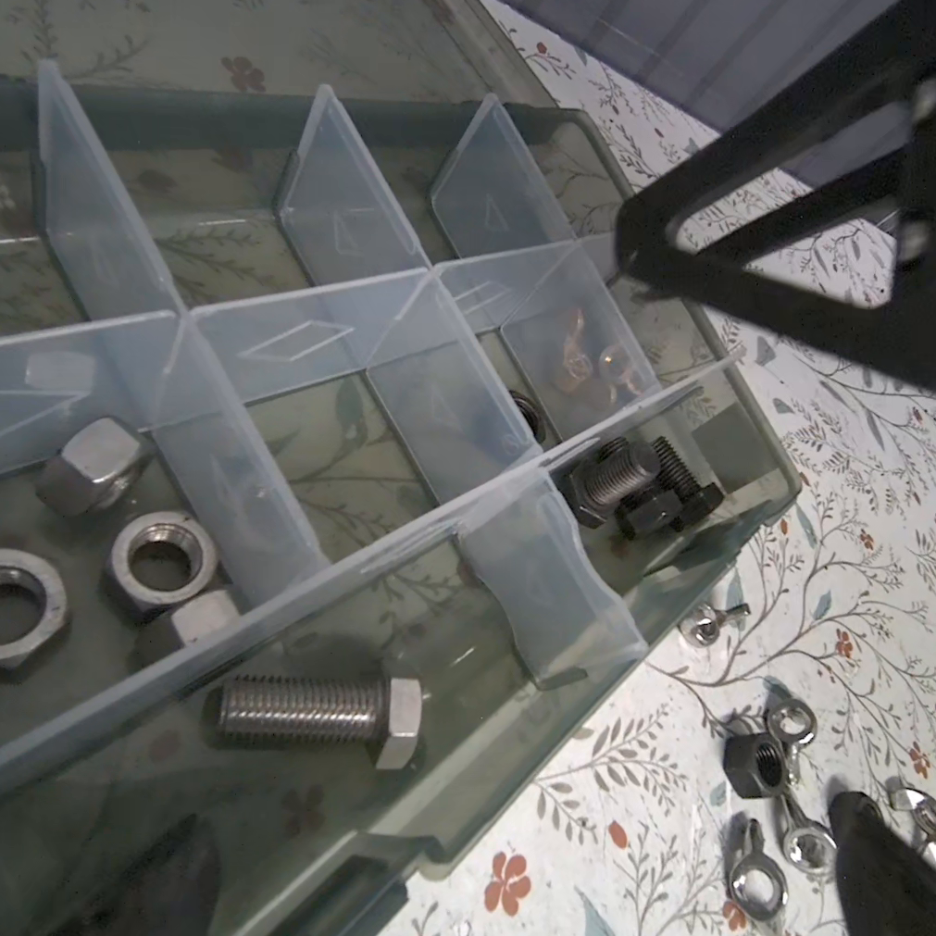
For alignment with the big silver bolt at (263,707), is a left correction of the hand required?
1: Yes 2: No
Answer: 1
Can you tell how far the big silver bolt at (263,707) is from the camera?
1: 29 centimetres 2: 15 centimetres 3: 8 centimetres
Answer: 2
